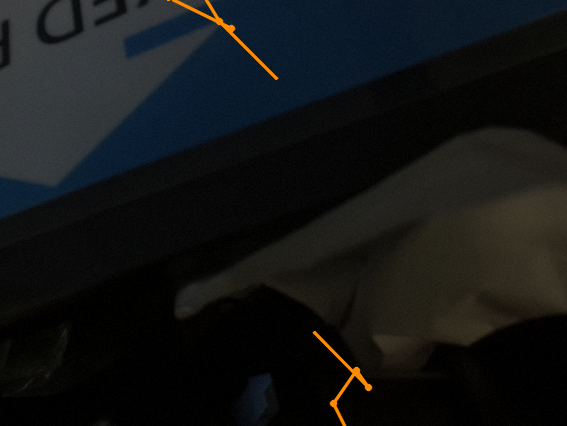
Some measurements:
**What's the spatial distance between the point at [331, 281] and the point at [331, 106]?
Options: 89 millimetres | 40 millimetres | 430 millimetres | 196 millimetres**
40 millimetres

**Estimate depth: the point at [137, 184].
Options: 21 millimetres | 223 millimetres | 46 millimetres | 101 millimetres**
101 millimetres

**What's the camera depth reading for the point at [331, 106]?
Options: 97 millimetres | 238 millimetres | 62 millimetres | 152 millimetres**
97 millimetres

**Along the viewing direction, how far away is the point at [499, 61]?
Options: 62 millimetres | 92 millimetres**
92 millimetres

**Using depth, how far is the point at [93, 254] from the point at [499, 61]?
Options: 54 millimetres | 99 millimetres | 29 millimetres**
99 millimetres

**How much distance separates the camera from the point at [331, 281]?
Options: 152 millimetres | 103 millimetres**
103 millimetres

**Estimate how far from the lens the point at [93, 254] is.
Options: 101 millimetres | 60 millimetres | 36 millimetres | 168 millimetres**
101 millimetres

